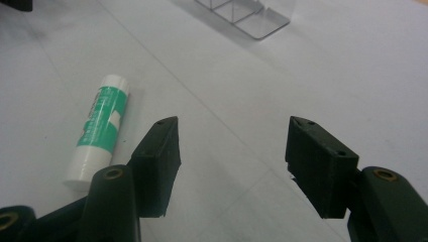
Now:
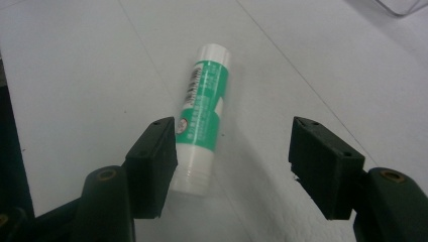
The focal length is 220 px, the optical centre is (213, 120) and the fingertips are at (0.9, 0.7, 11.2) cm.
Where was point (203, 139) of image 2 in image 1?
[96, 141]
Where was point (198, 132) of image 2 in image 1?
[93, 136]
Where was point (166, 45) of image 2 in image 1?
[83, 83]
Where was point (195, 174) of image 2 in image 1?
[89, 166]
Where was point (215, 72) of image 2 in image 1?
[110, 93]
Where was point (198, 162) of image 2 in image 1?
[93, 158]
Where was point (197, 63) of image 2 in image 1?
[98, 89]
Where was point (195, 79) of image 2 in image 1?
[95, 100]
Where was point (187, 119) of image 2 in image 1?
[85, 128]
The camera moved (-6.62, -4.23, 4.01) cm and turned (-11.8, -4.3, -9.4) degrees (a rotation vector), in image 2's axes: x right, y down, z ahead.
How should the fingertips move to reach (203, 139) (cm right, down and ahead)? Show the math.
Same point in image 1: (96, 141)
Lens distortion: small
Without the rotation = (96, 141) rotated by (11.8, 4.3, 9.4) degrees = (117, 78)
Disparity in x = 117 - 203 = -86 px
Pixels from centre = 117 - 213 = -96 px
Depth = (focal length · move right - pixels from centre · move ahead) / disparity = (220 · (-6.62) - (-96) · 4.01) / (-86) = (-1456.4 - (-384.96)) / (-86) = -1071.44 / (-86) = 12.5 cm
Right of the camera = (x - centre x) · depth / focal length = (203 - 213) · 12.5 / 220 = -0.6 cm
Down from the camera = (y - centre y) · depth / focal length = (139 - 120) · 12.5 / 220 = 1.1 cm
From the fingertips = (right, down, depth) - fingertips = (-0.6, 1.1, 12.5) - (0.9, 0.7, 11.2) = (-1.5, 0.4, 1.3) cm
Between the fingers? maybe
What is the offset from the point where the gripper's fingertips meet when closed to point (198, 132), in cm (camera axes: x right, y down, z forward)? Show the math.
Same point in image 1: (93, 136)
Lens distortion: small
Without the rotation = (93, 136) rotated by (11.8, 4.3, 9.4) degrees = (115, 73)
Disparity in x = 115 - 198 = -83 px
Pixels from centre = 115 - 213 = -98 px
Depth = (focal length · move right - pixels from centre · move ahead) / disparity = (220 · (-6.62) - (-98) · 4.01) / (-83) = (-1456.4 - (-392.98)) / (-83) = -1063.42 / (-83) = 12.8 cm
Right of the camera = (x - centre x) · depth / focal length = (198 - 213) · 12.8 / 220 = -0.9 cm
Down from the camera = (y - centre y) · depth / focal length = (132 - 120) · 12.8 / 220 = 0.7 cm
From the fingertips = (right, down, depth) - fingertips = (-0.9, 0.7, 12.8) - (0.9, 0.7, 11.2) = (-1.8, 0.0, 1.6) cm
Between the fingers? no
